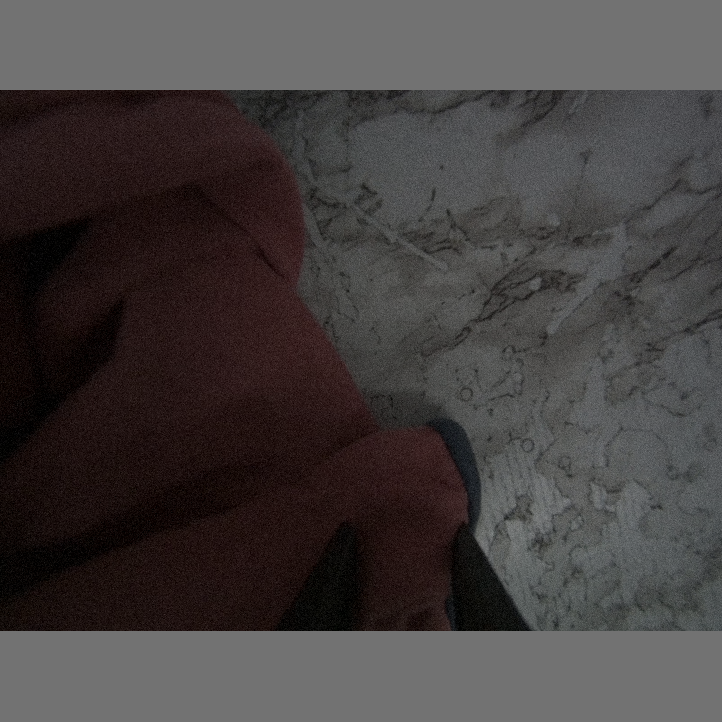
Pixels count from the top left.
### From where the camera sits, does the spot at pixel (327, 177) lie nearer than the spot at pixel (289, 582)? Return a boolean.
False

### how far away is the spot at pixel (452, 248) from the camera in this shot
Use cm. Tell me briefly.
Depth: 11.4 centimetres.

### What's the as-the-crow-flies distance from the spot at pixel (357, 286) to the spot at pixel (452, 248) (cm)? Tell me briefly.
3.9 centimetres or so.

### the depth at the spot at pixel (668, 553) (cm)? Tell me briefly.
It's 10.3 centimetres away.

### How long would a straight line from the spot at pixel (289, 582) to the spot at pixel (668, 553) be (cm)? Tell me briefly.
About 14.3 centimetres apart.

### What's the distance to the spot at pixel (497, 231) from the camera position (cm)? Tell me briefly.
The camera is 11.1 centimetres from the spot at pixel (497, 231).

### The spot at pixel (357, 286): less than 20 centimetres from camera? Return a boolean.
True

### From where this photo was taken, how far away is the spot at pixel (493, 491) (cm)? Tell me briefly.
Roughly 11.2 centimetres from the viewpoint.

